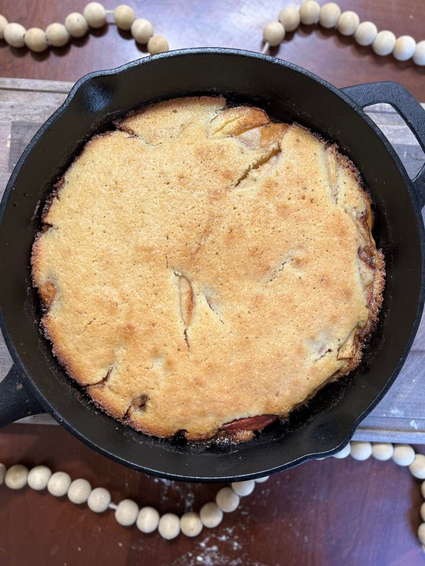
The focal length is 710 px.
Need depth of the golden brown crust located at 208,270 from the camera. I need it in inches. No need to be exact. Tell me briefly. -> It's about 19 inches away.
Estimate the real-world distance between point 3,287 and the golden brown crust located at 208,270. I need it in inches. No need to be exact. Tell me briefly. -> Around 5 inches, point to point.
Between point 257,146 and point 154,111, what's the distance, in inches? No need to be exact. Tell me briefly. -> Somewhere around 3 inches.
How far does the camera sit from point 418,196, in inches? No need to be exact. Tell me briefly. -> The depth is 19 inches.
